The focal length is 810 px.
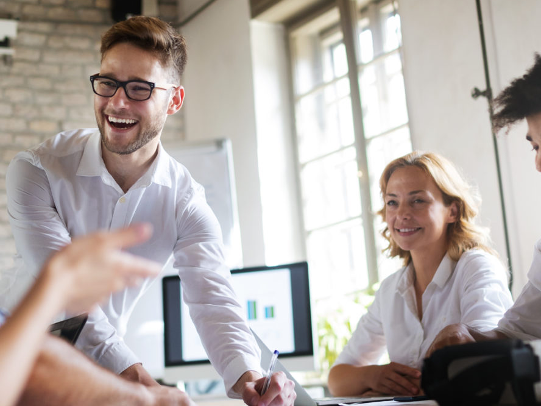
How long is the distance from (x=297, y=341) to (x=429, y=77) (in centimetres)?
154

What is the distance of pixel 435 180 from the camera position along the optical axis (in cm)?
278

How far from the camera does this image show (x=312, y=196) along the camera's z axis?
5.43m

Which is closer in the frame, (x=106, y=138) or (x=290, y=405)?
(x=290, y=405)

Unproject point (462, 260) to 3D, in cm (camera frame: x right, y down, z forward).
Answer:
(60, 18, 259)

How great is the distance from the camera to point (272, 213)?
17.6 ft

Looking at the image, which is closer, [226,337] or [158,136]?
[226,337]

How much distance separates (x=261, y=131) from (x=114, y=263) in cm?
461

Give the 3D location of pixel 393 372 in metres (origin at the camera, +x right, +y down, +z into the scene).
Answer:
(0.34, 0.47, 2.28)

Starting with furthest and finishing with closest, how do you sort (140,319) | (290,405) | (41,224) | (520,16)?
(140,319), (520,16), (41,224), (290,405)

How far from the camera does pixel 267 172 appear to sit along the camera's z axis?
211 inches

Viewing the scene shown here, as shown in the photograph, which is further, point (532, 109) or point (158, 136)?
point (158, 136)

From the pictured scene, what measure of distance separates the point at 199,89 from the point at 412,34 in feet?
7.23

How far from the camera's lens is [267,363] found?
93.7 inches

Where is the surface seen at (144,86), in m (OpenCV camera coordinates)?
(-0.37, -0.34, 2.35)

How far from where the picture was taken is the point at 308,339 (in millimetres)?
3450

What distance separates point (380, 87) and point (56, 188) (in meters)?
2.97

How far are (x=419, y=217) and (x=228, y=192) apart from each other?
2.17m

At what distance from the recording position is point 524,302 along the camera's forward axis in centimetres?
202

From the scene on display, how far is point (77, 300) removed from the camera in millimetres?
787

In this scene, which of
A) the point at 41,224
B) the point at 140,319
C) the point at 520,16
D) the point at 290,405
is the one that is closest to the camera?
the point at 290,405

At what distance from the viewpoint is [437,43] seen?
407 cm

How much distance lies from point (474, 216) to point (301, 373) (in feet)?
8.91
